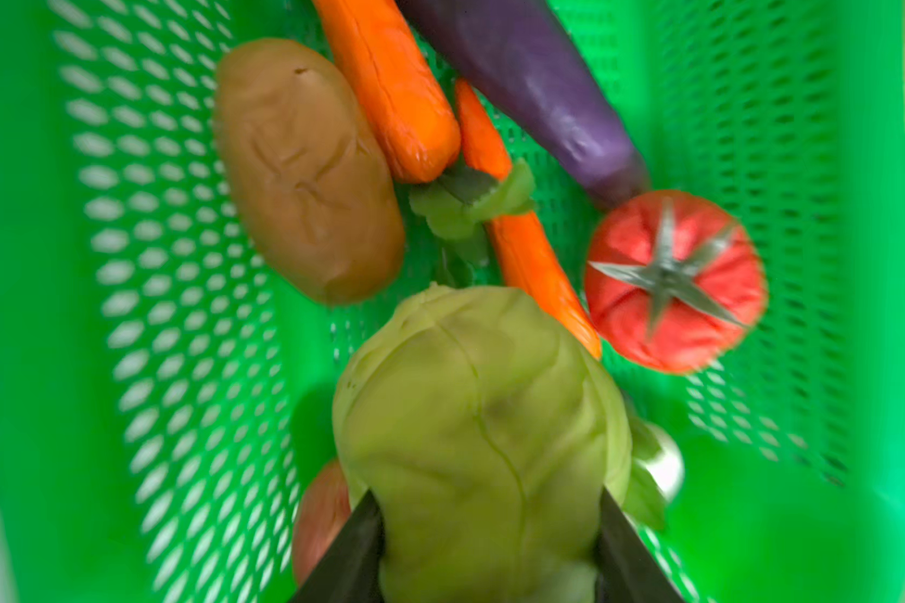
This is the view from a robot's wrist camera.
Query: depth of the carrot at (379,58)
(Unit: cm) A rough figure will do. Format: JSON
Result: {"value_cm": 14}
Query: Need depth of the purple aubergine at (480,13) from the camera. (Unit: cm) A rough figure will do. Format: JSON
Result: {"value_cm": 15}
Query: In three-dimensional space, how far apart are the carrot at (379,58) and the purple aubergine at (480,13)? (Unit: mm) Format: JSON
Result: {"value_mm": 47}
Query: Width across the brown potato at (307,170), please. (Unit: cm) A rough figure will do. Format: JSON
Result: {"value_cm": 5}
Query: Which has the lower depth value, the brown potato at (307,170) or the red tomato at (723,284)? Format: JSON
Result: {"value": "brown potato"}
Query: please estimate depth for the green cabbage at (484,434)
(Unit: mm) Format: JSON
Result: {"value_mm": 72}
